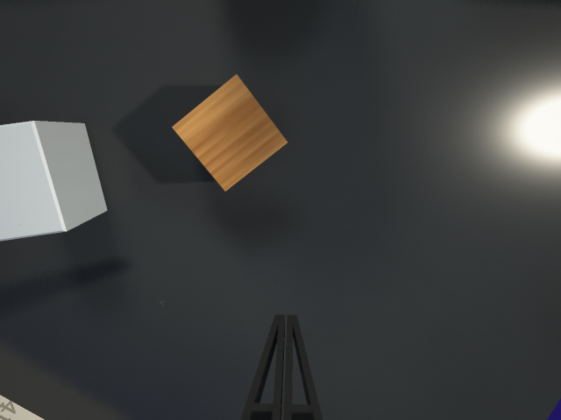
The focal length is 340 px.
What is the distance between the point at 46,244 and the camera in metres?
0.154

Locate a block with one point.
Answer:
(230, 133)

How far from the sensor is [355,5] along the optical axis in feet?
0.460

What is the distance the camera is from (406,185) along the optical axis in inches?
6.25

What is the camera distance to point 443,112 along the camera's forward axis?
6.00 inches

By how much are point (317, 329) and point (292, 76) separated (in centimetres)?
12.2

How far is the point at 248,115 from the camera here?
0.119m

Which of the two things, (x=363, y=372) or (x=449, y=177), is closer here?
(x=449, y=177)

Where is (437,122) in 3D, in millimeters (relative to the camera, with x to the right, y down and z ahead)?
(71, -40, 153)

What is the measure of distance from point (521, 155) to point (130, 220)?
0.184 metres

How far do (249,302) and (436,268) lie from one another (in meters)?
0.095

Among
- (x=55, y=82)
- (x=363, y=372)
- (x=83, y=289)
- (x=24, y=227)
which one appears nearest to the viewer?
(x=24, y=227)

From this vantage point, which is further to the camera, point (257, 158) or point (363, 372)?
point (363, 372)

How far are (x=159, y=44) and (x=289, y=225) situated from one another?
0.095 m

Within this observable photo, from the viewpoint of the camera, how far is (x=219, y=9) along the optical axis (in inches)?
5.41

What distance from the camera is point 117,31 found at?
137 millimetres

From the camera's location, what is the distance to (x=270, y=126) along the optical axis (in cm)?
12.1

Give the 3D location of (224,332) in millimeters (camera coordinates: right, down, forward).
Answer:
(-28, 62, 170)
